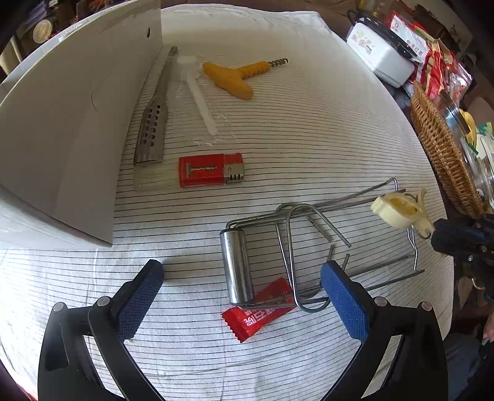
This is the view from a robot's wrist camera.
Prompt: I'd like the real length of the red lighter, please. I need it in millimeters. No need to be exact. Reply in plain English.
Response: I make the red lighter about 46 millimeters.

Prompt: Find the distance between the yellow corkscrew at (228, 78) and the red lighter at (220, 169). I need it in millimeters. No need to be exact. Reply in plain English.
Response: About 110 millimeters.

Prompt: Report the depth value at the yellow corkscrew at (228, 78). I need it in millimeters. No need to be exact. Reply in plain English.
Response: The depth is 165 millimeters.

